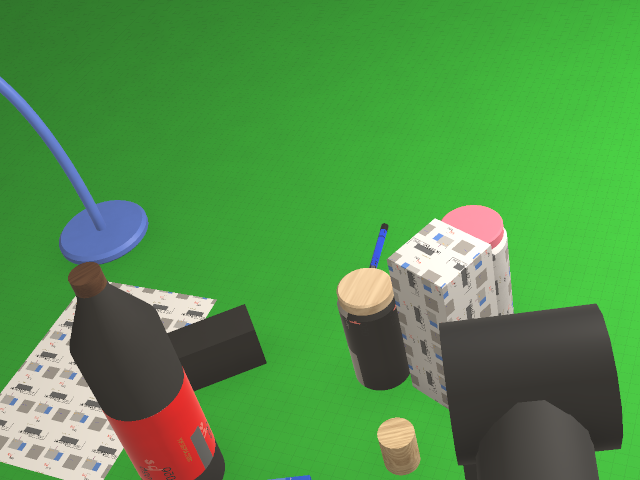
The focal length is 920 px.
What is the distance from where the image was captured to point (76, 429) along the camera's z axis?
109.2 cm

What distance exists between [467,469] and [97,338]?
0.34 m

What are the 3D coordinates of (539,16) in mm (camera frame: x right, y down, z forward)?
(379, -386, 1583)

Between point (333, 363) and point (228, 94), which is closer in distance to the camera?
point (333, 363)

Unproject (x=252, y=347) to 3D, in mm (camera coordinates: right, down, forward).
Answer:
(-80, 127, 1087)

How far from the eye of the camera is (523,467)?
0.51 m

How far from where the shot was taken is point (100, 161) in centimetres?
151.7

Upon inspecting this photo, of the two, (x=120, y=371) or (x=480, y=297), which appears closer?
(x=120, y=371)

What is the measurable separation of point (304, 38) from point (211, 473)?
950 millimetres

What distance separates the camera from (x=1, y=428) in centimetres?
111.7

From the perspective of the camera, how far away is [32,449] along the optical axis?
108.2 centimetres

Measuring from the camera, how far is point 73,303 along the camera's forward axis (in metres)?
1.26

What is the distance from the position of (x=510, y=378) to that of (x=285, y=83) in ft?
3.67

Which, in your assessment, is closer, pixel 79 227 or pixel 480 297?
pixel 480 297

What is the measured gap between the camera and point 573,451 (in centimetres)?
51.9

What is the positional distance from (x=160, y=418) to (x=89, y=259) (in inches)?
18.76

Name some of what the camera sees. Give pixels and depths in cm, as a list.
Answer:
- block [218, 347]: 106.9 cm
- bottle [140, 381]: 84.9 cm

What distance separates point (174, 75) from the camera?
1683 millimetres
